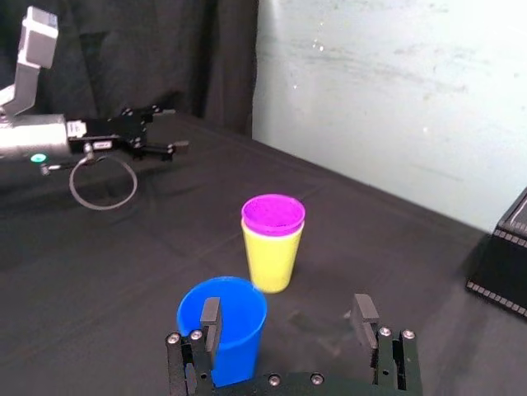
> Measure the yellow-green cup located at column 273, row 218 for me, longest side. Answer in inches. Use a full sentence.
The real-world length of the yellow-green cup located at column 273, row 218 comes to approximately 4.3 inches.
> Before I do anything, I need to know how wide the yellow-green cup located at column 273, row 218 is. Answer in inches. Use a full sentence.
The estimated width of the yellow-green cup located at column 273, row 218 is 2.1 inches.
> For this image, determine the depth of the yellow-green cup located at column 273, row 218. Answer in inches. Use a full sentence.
From the viewpoint of this photo, the yellow-green cup located at column 273, row 218 is 14.2 inches away.
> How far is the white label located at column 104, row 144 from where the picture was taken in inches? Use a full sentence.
The white label located at column 104, row 144 is at a depth of 16.8 inches.
